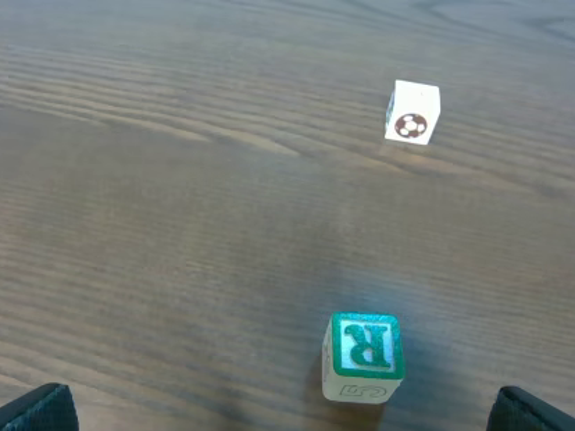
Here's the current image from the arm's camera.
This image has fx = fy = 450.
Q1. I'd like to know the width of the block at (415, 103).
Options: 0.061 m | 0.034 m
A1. 0.034 m

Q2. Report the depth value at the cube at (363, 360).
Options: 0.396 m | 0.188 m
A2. 0.188 m

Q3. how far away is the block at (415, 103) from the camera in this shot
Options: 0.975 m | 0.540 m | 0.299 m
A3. 0.299 m

